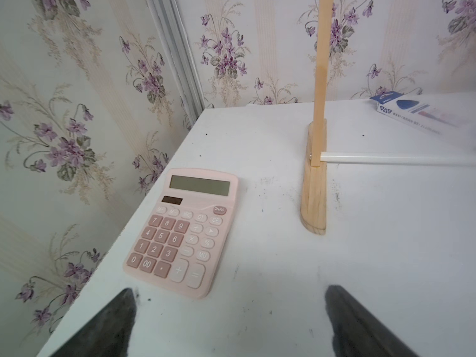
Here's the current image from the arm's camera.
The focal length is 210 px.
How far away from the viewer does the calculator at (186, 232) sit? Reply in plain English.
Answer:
The z-distance from the camera to the calculator at (186, 232) is 26.8 cm.
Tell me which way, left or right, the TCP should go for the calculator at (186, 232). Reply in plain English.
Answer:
Compared with the jaws, the calculator at (186, 232) is off to the left.
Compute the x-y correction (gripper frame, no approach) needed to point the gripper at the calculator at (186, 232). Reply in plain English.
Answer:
In gripper coordinates, pointing the fingers straight at the calculator at (186, 232) calls for a shift of 5.8 cm to the left and 9.2 cm down.
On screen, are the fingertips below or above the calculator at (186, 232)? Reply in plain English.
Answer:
In the 2D image, the fingertips are below the calculator at (186, 232).
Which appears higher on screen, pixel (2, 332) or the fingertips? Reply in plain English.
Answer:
In the picture, the fingertips appear higher than pixel (2, 332).
